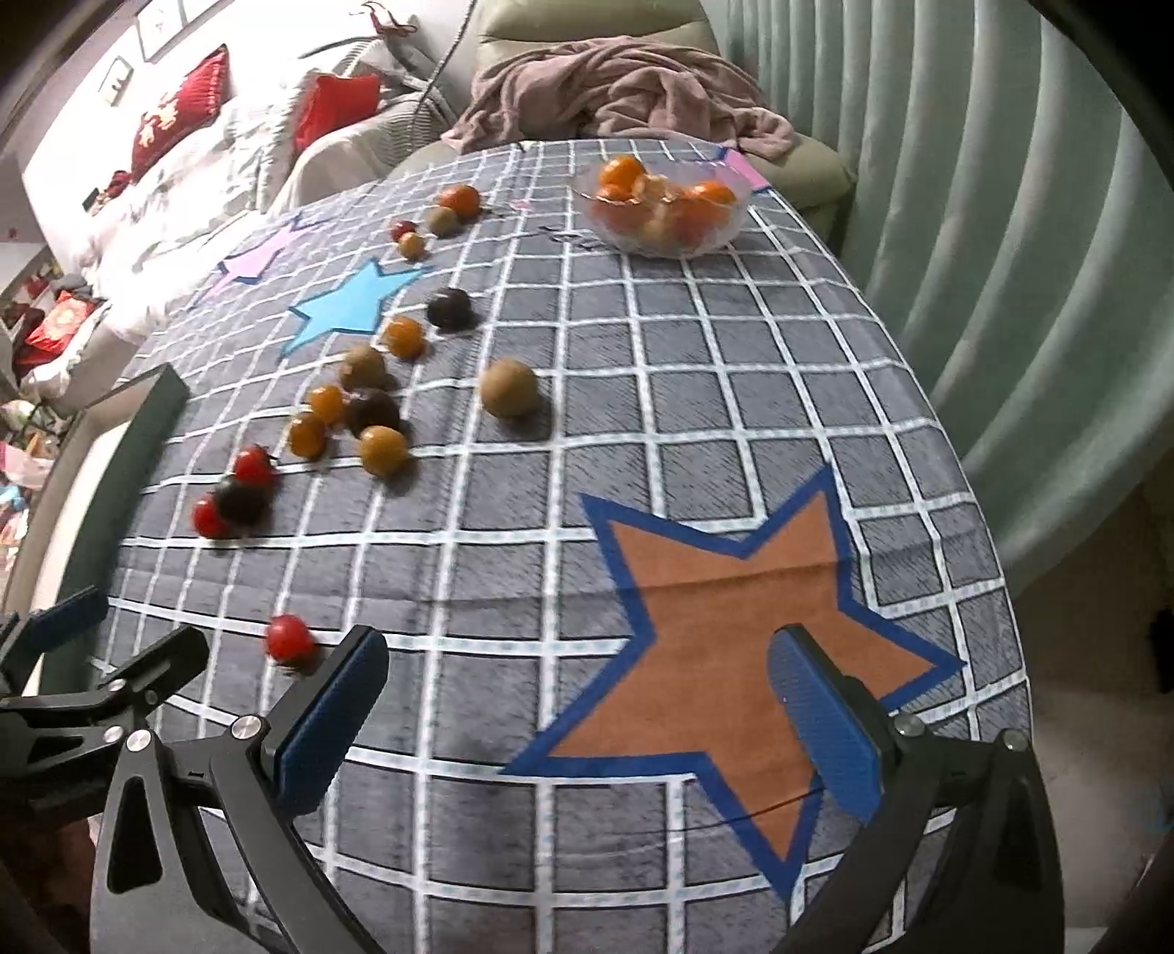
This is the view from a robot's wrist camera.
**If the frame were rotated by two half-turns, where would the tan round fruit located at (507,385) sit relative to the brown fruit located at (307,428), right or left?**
right

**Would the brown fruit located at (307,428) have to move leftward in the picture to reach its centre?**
no

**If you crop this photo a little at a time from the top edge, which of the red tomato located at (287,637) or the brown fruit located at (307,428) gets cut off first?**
the brown fruit

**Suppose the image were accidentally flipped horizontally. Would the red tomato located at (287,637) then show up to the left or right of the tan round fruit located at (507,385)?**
right

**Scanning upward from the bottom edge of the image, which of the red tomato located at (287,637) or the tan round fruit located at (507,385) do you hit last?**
the tan round fruit

